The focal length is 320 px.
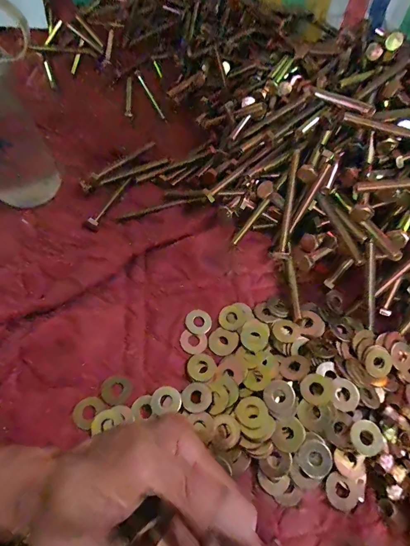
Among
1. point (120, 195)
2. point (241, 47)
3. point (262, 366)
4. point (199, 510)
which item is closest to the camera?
point (199, 510)

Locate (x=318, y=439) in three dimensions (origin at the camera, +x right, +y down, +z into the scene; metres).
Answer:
(0.087, 0.129, 0.247)

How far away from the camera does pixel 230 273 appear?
0.329m

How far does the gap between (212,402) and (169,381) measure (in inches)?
1.58

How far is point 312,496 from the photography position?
0.237 metres

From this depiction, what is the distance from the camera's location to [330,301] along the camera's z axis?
314mm

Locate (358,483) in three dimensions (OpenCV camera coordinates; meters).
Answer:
(0.117, 0.160, 0.243)

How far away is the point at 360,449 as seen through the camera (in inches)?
9.55

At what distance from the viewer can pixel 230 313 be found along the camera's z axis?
306 millimetres

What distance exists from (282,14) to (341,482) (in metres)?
0.546

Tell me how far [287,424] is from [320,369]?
5.1 cm

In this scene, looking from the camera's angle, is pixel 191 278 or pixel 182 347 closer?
pixel 182 347

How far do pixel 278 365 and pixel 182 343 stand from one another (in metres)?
0.087

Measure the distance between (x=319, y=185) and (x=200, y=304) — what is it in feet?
0.524

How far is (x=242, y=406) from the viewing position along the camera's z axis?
25.8 centimetres

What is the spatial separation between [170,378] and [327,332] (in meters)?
0.148

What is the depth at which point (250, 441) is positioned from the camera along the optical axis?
244 mm

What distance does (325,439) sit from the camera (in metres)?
0.247

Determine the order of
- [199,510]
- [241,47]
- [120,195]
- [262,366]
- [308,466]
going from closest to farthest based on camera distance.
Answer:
[199,510] → [308,466] → [262,366] → [120,195] → [241,47]

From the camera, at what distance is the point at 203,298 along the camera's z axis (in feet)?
1.027

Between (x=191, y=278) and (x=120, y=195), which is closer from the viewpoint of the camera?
(x=191, y=278)

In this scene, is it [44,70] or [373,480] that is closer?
[373,480]

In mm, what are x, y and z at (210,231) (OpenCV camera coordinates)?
(6, -44, 345)
